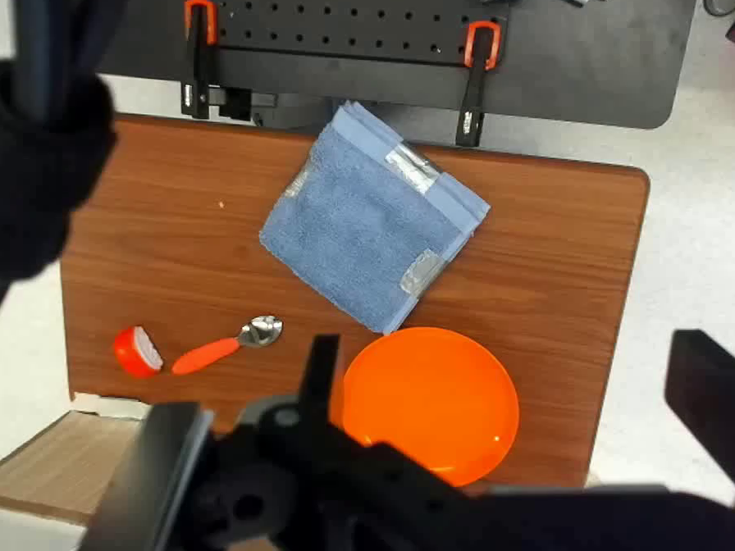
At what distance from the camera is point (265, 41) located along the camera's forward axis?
617mm

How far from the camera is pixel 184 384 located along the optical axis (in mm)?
735

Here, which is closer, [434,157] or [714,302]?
[434,157]

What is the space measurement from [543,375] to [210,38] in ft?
1.619

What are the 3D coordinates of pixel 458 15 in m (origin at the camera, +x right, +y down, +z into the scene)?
(0.087, -0.247, 0.572)

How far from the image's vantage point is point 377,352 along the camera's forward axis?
2.130ft

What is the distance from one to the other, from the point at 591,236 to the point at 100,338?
1.896 ft

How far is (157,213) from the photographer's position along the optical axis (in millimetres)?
686

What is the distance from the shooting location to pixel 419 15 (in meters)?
0.579

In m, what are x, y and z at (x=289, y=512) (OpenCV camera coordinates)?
(-0.013, 0.041, 0.105)

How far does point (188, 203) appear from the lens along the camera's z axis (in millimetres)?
676

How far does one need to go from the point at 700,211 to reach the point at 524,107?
2.724 feet

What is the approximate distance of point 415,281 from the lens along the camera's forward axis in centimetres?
61.3

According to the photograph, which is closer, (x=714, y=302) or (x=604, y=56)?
(x=604, y=56)

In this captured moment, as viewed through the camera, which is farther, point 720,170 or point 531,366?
point 720,170

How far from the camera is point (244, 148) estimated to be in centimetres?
64.7

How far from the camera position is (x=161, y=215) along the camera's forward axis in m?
0.685

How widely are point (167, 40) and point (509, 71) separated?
35.0 centimetres

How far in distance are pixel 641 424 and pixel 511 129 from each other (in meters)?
0.747

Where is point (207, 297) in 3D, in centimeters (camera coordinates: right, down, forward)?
(-18.2, 2.5, 70.0)

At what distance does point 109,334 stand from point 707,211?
3.740ft
